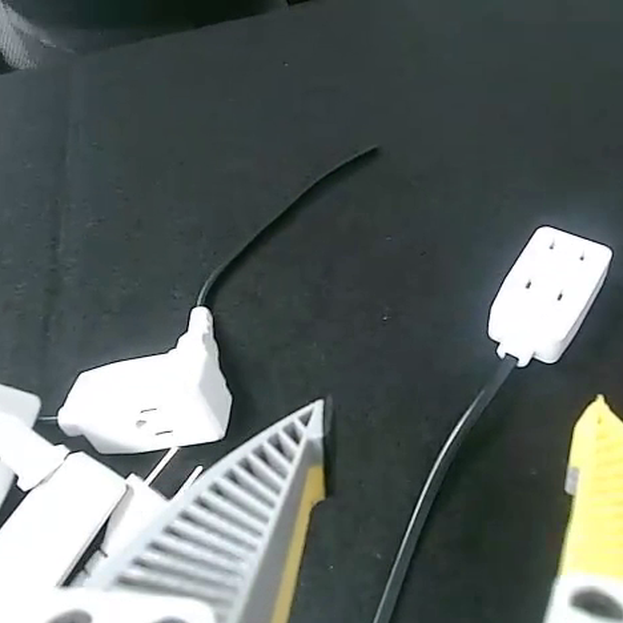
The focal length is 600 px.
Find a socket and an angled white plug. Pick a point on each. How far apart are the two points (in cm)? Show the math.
Socket: at (550, 293), depth ≈ 23.3 cm
Angled white plug: at (151, 398), depth ≈ 21.3 cm
Offset in the image plane ≈ 15.1 cm
Depth offset = 23.3 − 21.3 = 2.0 cm
Straight-line distance = √(offset in the image plane² + depth offset²) = √(15.1² + 2.0²) = 15.2 cm
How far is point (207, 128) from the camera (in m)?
0.36
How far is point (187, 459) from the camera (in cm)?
22.6
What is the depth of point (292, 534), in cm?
9.9
